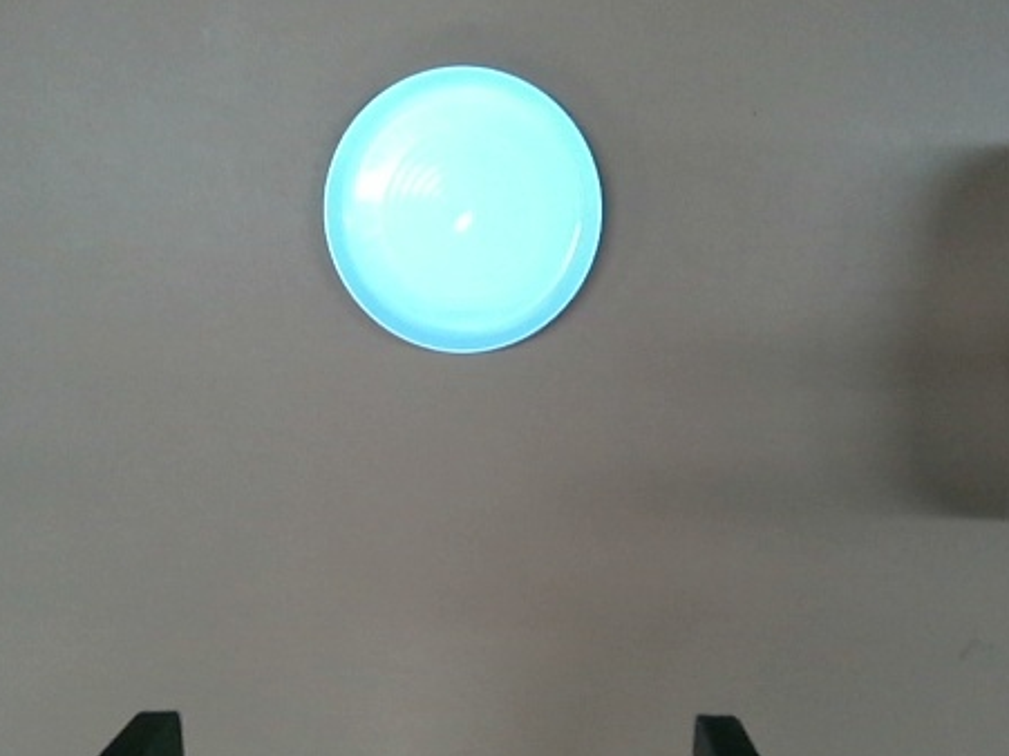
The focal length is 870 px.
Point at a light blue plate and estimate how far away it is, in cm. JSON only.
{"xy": [464, 180], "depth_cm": 58.0}
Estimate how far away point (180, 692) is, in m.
0.681
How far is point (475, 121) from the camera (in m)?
0.570
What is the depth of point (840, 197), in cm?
57.8
